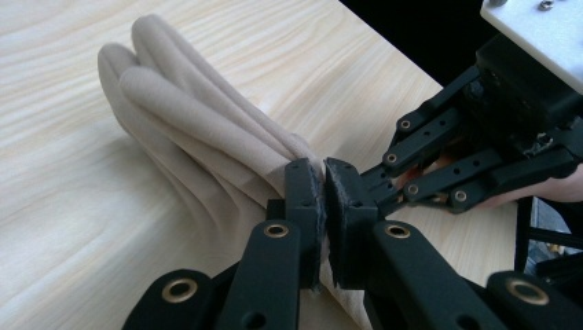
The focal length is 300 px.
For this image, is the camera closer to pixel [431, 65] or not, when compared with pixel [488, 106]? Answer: no
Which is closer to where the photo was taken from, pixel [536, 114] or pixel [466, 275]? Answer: pixel [536, 114]
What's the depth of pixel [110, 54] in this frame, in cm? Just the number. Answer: 12.6
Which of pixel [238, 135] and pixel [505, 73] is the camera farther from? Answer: pixel [505, 73]
